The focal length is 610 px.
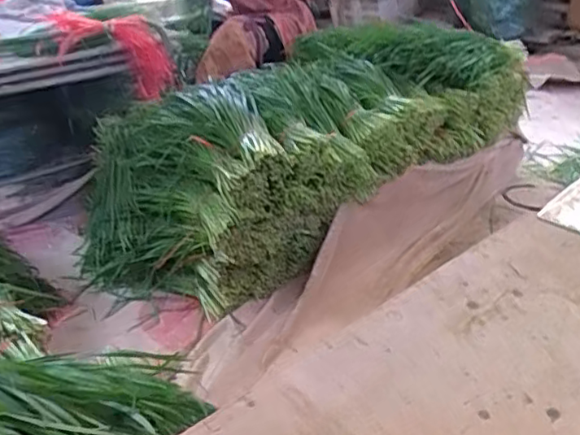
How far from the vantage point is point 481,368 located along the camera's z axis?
64.8 centimetres

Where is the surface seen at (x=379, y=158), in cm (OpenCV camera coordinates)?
(21.0, -13.7, 141.5)

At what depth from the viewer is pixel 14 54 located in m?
1.467

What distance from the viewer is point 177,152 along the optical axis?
134.4 centimetres

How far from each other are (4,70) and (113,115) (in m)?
0.317

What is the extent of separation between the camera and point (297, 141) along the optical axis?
1.330 metres

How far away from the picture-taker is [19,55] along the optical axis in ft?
4.899

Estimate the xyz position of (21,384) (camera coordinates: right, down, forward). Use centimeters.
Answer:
(-33.1, 20.6, 75.1)

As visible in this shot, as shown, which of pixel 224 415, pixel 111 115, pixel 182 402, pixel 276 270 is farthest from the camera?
pixel 111 115

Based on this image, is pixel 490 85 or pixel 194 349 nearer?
pixel 194 349

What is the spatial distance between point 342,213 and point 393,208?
0.155m

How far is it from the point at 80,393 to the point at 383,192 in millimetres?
912

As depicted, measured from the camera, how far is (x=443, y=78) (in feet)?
5.096

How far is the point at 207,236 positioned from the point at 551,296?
77.3cm

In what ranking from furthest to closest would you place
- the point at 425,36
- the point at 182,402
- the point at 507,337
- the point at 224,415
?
the point at 425,36, the point at 182,402, the point at 507,337, the point at 224,415

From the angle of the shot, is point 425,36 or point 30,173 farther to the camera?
point 30,173

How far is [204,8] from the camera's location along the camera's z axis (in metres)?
2.227

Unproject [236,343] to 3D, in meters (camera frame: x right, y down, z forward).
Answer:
(-0.112, 0.264, 1.264)

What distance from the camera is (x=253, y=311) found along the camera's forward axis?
4.522 feet

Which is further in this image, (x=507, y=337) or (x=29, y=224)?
(x=29, y=224)

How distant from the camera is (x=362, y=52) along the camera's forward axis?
166.3 centimetres

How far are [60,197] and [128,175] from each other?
16.26 inches

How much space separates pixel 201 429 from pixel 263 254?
0.754 meters
